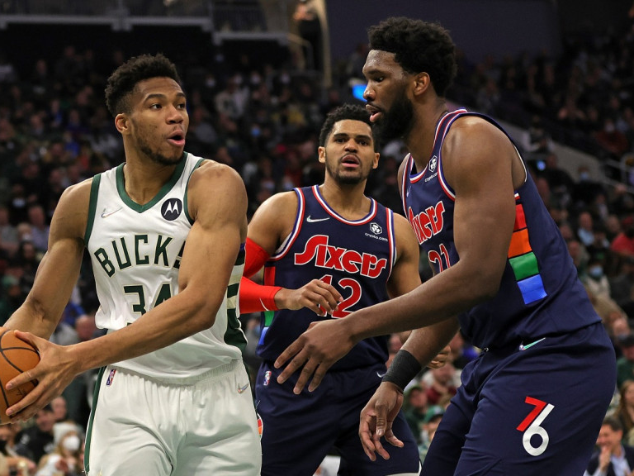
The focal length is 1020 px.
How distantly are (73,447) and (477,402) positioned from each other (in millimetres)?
5751

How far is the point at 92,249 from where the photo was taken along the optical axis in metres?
4.25

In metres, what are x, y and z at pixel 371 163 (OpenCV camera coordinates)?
(0.31, -0.42, 5.81)

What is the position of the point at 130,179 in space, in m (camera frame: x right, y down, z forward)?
(-0.79, -0.25, 4.34)

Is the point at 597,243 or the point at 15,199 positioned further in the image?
the point at 597,243

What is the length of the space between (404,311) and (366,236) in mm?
2050

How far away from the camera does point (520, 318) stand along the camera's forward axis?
3.77 meters

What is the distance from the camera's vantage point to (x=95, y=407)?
4.22 m

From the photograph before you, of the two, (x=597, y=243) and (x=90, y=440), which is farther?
(x=597, y=243)

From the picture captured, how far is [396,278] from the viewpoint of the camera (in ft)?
18.7

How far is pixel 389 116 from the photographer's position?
3.97 metres

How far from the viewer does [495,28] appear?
28082mm

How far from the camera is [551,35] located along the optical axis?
2873cm

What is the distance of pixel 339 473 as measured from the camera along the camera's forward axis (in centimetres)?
539

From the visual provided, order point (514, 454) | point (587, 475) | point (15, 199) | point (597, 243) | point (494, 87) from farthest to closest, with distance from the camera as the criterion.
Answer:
point (494, 87) → point (597, 243) → point (15, 199) → point (587, 475) → point (514, 454)

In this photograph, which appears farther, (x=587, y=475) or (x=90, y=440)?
(x=587, y=475)

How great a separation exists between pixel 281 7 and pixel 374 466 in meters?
20.7

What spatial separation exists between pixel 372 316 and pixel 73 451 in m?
5.97

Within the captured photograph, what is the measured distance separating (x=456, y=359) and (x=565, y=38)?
18.9 meters

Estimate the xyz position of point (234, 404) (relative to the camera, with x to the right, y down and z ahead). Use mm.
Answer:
(-338, 684, 4205)

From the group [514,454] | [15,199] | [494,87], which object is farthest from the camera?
[494,87]

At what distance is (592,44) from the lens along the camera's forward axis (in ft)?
93.5

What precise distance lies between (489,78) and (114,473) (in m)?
21.9
